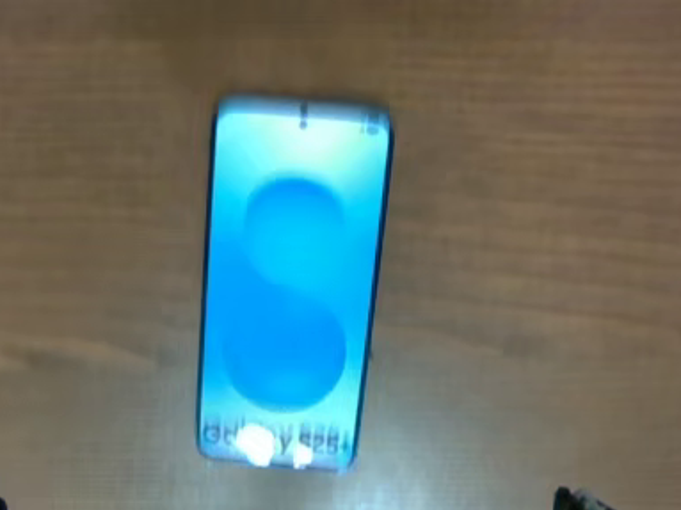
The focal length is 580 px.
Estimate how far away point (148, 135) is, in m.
0.25
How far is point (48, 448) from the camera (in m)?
0.28
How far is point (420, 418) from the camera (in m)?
0.27
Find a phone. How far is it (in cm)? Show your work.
Pixel: (301, 150)
Edge pixels: (275, 464), (306, 99)
Span in the image = sqrt((306 - 275)^2 + (464 - 99)^2) = 366 px
True span ≈ 16.1 cm
Distance = focal length * true span / span in the image = 580 * 16.1 / 366 = 25.5 cm
